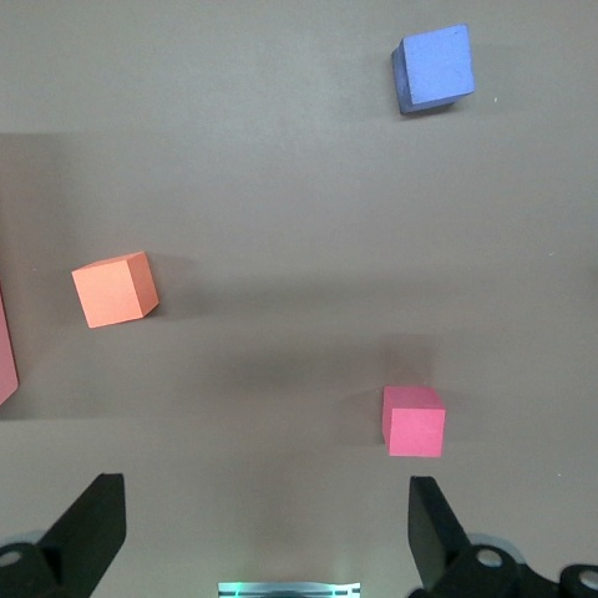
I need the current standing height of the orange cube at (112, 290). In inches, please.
2.6 inches
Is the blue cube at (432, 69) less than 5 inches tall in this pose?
yes
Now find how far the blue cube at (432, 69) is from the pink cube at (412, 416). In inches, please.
13.8 inches
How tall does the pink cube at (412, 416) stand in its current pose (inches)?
2.4 inches
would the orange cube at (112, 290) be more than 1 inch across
yes
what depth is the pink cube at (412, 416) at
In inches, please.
20.8 inches
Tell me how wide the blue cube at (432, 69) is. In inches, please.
2.8 inches
